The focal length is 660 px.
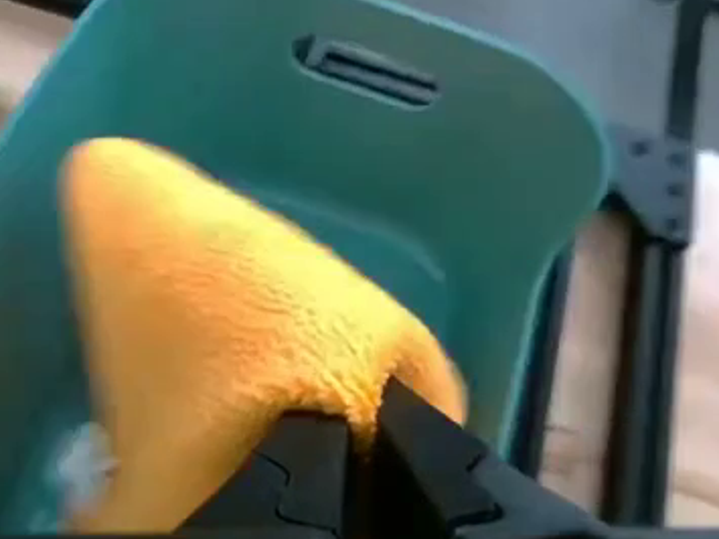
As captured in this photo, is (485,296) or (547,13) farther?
(547,13)

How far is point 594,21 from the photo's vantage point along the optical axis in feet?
5.589

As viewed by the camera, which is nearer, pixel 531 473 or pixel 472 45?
pixel 472 45

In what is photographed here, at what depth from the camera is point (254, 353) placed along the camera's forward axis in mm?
97

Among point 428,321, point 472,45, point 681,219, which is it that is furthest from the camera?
point 681,219

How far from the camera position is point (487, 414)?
0.246 m

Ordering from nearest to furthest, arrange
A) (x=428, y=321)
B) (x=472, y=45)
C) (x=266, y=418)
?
(x=266, y=418) < (x=472, y=45) < (x=428, y=321)

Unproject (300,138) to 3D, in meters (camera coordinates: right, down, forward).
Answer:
(-0.028, -0.059, 0.301)

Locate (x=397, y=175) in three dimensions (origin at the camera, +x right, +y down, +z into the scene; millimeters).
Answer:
(16, -42, 304)

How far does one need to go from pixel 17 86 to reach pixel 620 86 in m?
1.544

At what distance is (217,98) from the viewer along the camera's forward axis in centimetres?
28.3

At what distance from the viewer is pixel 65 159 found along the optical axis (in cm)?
22.7

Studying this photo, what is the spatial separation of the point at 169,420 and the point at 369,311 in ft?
0.119

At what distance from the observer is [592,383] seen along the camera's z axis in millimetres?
330

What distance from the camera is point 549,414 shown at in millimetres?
318

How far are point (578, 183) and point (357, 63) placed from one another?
9.8 cm

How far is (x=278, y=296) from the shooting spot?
0.105 meters

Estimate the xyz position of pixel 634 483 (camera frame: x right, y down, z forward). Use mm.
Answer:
(121, 95, 303)

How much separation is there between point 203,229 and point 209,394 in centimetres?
3.3

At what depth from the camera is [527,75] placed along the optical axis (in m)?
0.246

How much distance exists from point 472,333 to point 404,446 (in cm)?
22.8

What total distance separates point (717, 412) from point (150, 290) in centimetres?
30.9

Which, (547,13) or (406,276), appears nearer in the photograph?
(406,276)
